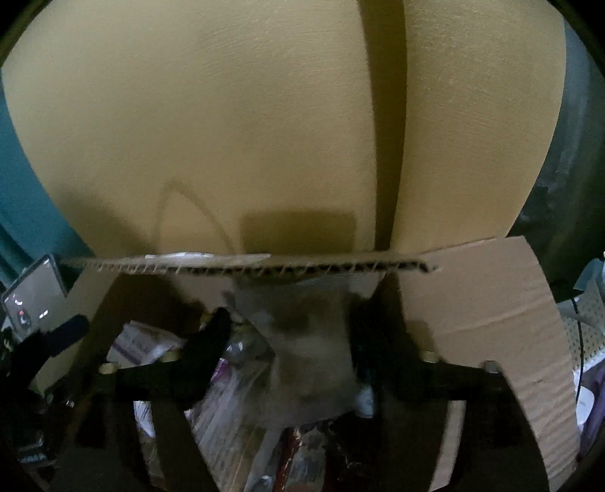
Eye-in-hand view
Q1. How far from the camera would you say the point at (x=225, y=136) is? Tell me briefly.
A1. The point at (x=225, y=136) sits about 121 mm away.

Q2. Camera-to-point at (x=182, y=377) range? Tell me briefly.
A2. Roughly 62 mm.

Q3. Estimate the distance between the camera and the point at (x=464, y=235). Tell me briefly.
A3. That's 130 mm.

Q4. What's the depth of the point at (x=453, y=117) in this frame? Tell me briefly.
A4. Depth: 75 mm.

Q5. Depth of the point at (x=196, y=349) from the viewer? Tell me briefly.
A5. Roughly 77 mm from the viewpoint.

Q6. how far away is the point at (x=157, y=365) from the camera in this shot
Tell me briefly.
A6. Roughly 63 mm.

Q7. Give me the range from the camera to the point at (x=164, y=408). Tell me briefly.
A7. Estimated at 46 mm.

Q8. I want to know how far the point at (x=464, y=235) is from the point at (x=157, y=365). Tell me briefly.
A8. Straight line: 182 mm.

